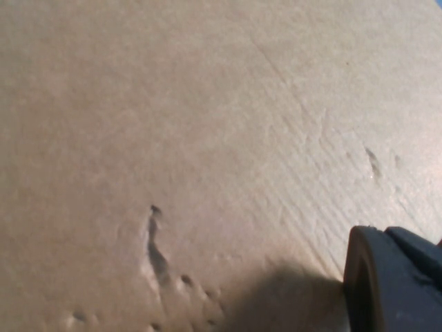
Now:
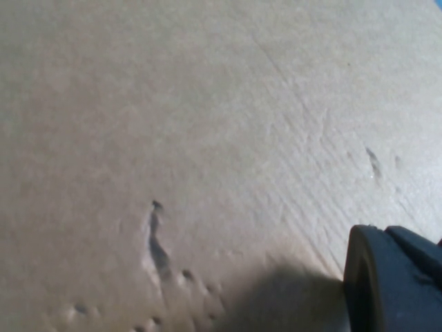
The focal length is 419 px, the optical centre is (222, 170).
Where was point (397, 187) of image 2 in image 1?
[397, 187]
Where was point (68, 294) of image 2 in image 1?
[66, 301]
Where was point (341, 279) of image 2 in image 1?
[341, 281]
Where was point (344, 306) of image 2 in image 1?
[344, 308]
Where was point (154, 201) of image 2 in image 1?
[152, 206]
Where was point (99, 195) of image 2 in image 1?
[97, 200]
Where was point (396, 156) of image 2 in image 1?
[396, 156]
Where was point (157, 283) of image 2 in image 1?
[156, 289]
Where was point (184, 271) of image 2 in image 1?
[183, 276]
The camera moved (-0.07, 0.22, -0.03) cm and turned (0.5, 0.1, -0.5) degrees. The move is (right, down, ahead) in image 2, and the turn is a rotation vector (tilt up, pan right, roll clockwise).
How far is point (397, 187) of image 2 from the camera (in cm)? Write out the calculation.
Same point in image 1: (397, 187)
Lens distortion: small
With the camera's turn undone = (397, 187) rotated by (-0.5, -0.1, 0.5) degrees = (396, 192)
Parallax in y = 192 − 187 = 5 px, too small to triangulate
Depth by eye ≈ 18.0 cm
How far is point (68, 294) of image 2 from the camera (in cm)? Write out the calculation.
Same point in image 1: (66, 301)
Lens distortion: small
With the camera's turn undone = (66, 301) rotated by (-0.5, -0.1, 0.5) degrees = (64, 304)
Parallax in y = 304 − 294 = 10 px
Pixels from centre = 304 − 170 = 134 px
Depth = (focal length × move down − pixels from centre × move ahead) ÷ parallax = (419 × 0.22 − 134 × (-0.03)) ÷ 10 = (92.18 − (-4.02)) ÷ 10 = 96.2 ÷ 10 = 9.6 cm
